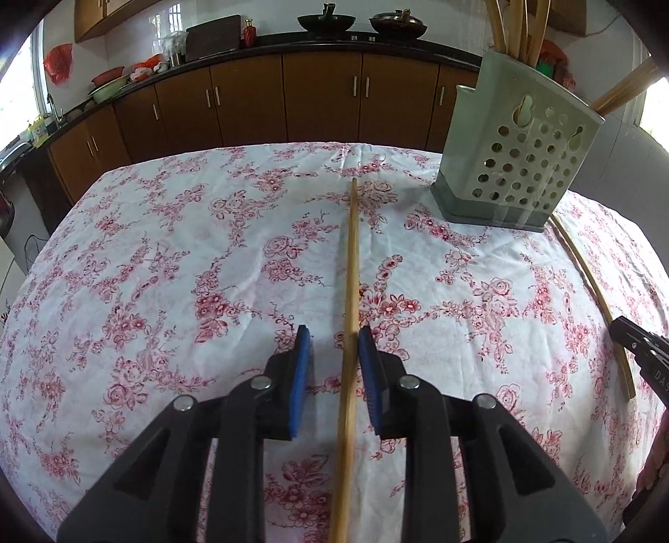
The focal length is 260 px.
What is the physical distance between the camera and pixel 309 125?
1.164m

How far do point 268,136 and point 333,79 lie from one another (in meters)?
0.463

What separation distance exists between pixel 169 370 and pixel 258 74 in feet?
4.358

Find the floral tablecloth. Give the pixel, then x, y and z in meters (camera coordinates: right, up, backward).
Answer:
(167,272), at (-0.117, 0.000, -0.155)

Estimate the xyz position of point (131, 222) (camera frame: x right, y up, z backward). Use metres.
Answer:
(-0.198, 0.049, -0.191)

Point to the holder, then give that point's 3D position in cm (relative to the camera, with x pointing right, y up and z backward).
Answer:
[519,167], at (14.4, 8.2, -14.8)

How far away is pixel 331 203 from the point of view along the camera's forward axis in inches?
8.02

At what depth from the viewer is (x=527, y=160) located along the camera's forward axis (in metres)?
0.142

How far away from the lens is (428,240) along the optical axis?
0.588 ft

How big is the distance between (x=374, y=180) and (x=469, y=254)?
0.111 metres

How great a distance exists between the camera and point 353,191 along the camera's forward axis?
214 mm

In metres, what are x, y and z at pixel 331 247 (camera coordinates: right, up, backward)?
(-0.001, 0.017, -0.172)

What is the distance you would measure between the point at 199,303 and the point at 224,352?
38 millimetres

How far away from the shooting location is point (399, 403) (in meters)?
0.070

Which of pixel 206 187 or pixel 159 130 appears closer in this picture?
pixel 206 187

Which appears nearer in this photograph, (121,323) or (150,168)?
(121,323)

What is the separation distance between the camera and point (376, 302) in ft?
0.476

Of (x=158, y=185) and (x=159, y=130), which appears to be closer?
(x=158, y=185)

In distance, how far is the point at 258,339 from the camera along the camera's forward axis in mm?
129
